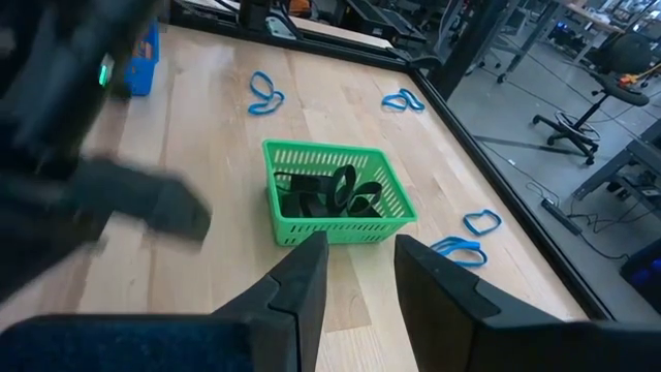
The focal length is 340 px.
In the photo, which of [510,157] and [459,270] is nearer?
[459,270]

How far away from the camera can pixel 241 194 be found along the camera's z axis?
37.0 centimetres

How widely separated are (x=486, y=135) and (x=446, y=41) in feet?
4.723

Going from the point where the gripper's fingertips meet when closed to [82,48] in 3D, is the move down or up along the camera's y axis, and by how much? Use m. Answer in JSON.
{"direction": "up", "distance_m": 0.076}

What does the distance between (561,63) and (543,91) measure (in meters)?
1.516

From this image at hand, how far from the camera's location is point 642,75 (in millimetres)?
2778

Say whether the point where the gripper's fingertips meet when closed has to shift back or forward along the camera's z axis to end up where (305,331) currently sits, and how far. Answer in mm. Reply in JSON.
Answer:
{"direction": "back", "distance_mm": 45}

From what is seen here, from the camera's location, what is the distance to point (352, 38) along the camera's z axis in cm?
78.8

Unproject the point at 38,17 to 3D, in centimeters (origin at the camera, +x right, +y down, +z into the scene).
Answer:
(-11.1, -6.5, 12.5)

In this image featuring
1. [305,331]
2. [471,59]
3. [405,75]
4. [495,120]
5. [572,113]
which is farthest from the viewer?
[572,113]

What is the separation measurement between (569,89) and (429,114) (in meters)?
4.515

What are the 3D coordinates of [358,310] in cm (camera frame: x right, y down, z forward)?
(2.5, 11.6, 31.7)

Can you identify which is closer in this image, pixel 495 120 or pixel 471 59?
pixel 471 59

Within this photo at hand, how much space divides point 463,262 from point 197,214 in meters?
0.353

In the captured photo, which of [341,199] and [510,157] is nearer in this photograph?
[341,199]

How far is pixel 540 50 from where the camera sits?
4.986 metres

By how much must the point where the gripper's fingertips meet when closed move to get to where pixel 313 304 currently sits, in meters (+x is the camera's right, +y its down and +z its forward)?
(-0.015, 0.007, -0.036)

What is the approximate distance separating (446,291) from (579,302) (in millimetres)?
475

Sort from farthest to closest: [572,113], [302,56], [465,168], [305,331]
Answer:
[572,113] → [302,56] → [465,168] → [305,331]

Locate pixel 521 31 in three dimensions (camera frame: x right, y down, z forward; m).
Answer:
(2.182, -1.813, 3.841)

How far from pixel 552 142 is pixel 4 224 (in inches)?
144.60

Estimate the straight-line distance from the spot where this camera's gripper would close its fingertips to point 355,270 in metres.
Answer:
0.249

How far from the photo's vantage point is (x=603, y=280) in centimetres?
187.3

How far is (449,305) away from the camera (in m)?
0.067

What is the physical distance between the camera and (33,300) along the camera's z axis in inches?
9.36

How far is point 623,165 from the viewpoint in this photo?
2.365 meters

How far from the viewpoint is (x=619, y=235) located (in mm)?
2269
